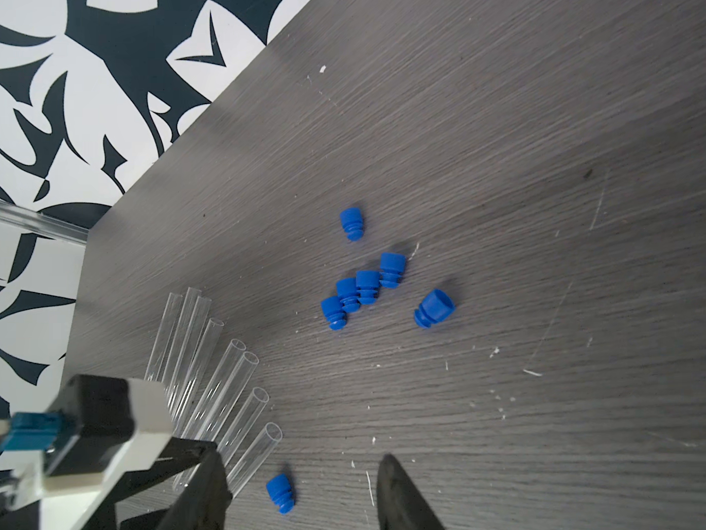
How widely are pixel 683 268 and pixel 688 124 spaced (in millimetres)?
61

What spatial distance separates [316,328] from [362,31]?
262mm

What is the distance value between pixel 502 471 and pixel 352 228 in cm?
16.1

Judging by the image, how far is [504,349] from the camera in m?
0.19

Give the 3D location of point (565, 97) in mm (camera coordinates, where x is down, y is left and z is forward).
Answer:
(-85, -114, 206)

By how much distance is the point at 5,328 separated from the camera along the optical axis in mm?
600

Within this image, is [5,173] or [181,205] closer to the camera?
[181,205]

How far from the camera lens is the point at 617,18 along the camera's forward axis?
0.662 feet

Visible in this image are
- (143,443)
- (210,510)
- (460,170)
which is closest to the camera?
(210,510)

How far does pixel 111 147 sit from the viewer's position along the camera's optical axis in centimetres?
56.8

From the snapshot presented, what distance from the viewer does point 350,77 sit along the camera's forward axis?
12.78 inches

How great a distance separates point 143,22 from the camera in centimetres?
42.0

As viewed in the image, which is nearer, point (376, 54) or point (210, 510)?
point (210, 510)

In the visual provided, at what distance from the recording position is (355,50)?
0.33m

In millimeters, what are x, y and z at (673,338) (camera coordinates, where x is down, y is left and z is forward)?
(28, -127, 155)

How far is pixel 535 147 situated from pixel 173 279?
41.9cm

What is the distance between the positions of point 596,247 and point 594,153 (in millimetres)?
46

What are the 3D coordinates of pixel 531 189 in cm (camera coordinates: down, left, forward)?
(-3.8, -9.6, 20.3)

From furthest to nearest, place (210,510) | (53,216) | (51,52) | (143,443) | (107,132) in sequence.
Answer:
(53,216) → (107,132) → (51,52) → (143,443) → (210,510)

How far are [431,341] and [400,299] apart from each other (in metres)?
0.03

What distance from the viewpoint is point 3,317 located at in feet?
1.98

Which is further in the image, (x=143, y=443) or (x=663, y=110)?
(x=663, y=110)

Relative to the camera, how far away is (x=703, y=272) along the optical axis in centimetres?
15.6
